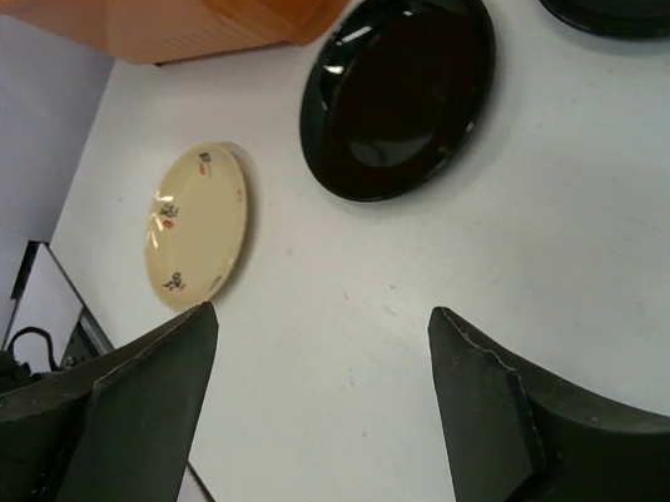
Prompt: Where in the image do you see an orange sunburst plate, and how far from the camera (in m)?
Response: Not in view

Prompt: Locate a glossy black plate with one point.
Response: (398,87)

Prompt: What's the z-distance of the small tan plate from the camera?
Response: 0.461 metres

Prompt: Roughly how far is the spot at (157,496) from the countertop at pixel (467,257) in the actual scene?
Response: 0.215 metres

